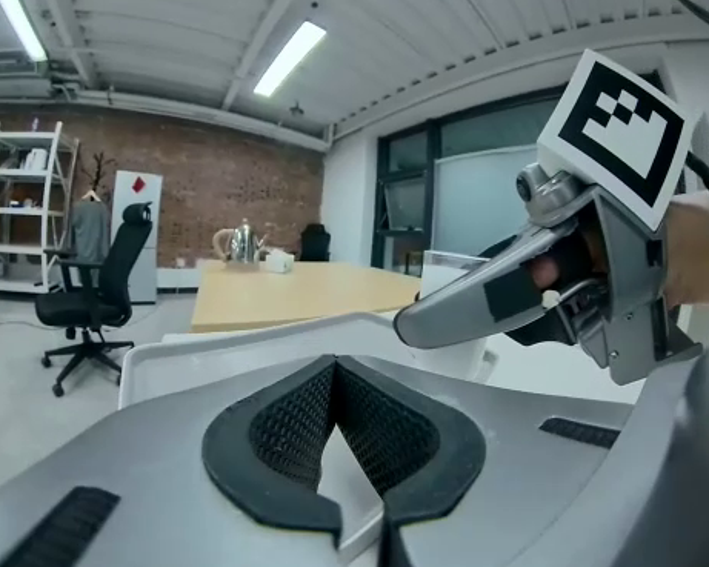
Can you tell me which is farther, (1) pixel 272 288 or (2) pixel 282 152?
(2) pixel 282 152

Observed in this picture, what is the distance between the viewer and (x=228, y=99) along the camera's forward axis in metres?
2.17

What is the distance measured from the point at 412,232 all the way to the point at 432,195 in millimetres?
617

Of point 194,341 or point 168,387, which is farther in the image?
point 194,341

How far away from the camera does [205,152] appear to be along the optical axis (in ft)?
8.54

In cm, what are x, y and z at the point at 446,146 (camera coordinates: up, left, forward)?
(172.3, -123.9, 260.1)

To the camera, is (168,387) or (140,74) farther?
(140,74)

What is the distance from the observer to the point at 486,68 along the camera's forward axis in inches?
61.17

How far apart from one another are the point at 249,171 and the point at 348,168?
1578 mm

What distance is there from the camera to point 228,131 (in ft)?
8.90

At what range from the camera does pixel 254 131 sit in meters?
2.83

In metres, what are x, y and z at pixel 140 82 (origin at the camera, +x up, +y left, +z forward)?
(2.508, 2.775, 1.564)

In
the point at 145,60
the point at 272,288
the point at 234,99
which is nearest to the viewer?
the point at 272,288

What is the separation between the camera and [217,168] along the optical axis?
277.6cm

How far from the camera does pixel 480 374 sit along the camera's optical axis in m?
0.27

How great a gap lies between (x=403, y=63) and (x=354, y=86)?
2.408 ft

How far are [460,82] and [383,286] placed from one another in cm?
246.7

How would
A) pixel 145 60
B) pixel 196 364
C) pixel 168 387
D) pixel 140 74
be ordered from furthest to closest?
pixel 140 74 > pixel 145 60 > pixel 196 364 > pixel 168 387

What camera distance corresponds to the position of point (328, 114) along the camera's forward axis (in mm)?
3016

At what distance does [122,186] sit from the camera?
1.66 metres

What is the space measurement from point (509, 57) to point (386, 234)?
2702 millimetres

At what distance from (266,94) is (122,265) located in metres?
2.26

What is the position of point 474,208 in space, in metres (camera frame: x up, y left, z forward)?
(0.806, -1.370, 2.404)
